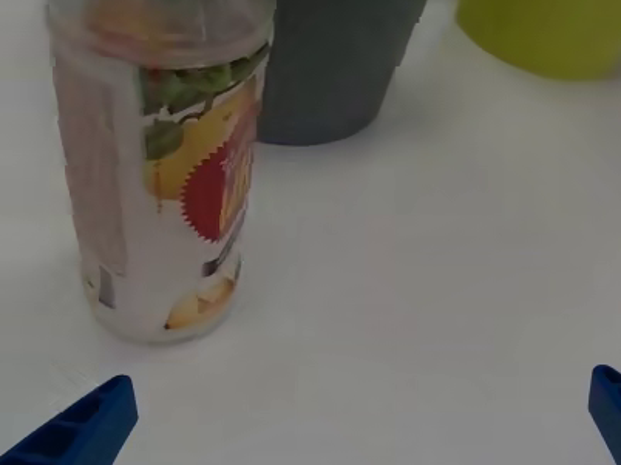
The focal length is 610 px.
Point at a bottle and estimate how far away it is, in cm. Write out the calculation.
Location: (153, 51)
Opposite edges: (50, 46), (274, 18)
Apparent size = √((274 - 50)² + (46 - 18)²) = 226 px
True size ≈ 6.6 cm
Depth = focal length × true size / apparent size = 610 × 6.6 / 226 = 17.8 cm
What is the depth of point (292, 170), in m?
0.361
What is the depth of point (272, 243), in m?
0.319
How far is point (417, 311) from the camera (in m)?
0.308
